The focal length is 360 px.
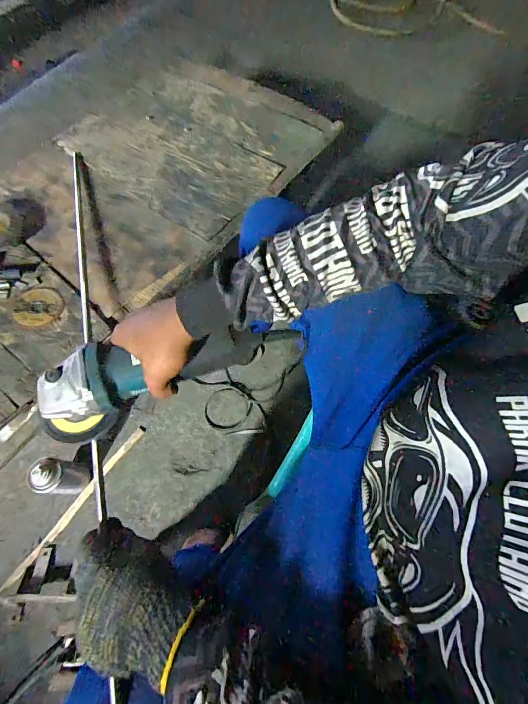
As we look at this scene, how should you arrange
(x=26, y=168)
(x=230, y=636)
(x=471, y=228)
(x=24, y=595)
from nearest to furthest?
(x=471, y=228)
(x=230, y=636)
(x=26, y=168)
(x=24, y=595)

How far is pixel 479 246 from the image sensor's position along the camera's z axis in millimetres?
258

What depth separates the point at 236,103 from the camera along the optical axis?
732 mm

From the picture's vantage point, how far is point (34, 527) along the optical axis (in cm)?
81.6

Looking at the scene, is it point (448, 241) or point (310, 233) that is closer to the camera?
point (448, 241)

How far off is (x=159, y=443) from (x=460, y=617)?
701 millimetres

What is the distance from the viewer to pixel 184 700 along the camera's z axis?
286mm

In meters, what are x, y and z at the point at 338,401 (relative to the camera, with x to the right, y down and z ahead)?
(0.086, 0.056, 0.446)

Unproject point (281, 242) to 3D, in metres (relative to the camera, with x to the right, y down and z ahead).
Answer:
(0.014, -0.103, 0.322)

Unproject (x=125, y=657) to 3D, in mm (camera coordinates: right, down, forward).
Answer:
(-119, 255, 316)

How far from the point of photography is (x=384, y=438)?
34.2 cm

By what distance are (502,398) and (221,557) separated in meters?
0.311

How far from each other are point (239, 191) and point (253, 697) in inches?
26.65

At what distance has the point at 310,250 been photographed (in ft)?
1.016

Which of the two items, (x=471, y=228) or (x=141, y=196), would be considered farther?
(x=141, y=196)

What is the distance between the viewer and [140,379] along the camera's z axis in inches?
14.84

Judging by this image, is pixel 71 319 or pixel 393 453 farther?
pixel 71 319

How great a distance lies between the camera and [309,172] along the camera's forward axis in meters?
0.676

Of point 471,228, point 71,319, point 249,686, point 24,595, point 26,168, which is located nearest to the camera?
point 471,228

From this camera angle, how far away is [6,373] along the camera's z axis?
1.499 feet

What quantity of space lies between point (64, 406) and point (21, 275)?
290 mm

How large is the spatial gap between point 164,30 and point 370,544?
101.9 centimetres

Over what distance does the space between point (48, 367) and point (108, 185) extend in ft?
1.206
